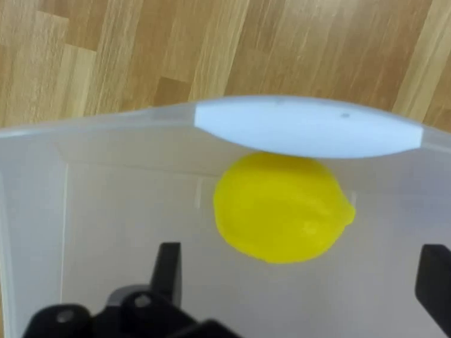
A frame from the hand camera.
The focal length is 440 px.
In standard image coordinates, where y grows downward, which of the handle or the lemon has the smaller y value?
the handle

Does a band rising from the image's bottom edge touch the handle before it touches the lemon?
no

